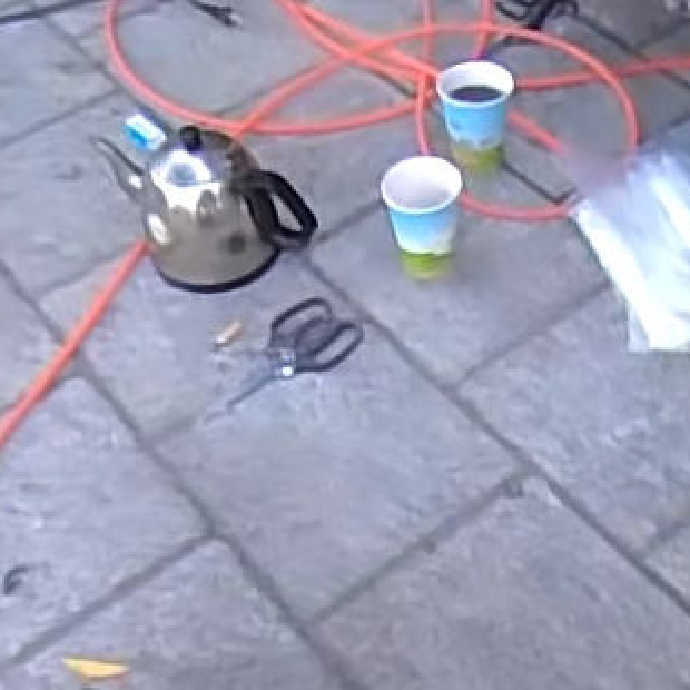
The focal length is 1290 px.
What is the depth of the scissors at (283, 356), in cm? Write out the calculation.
Opposite edges: (214, 407), (357, 347)
Actual span across the view ≈ 15.0 cm
Span in pixels = √((357 - 214)² + (407 - 347)²) = 155 px
Depth = focal length · actual span / span in pixels = 1290 · 15.0 / 155 = 124.8 cm
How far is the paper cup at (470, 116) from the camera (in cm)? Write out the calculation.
Opposite edges: (476, 59), (476, 173)
Actual span across the view ≈ 12.1 cm
Span in pixels = 173 - 59 = 114 px
Depth = focal length · actual span / span in pixels = 1290 · 12.1 / 114 = 136.9 cm
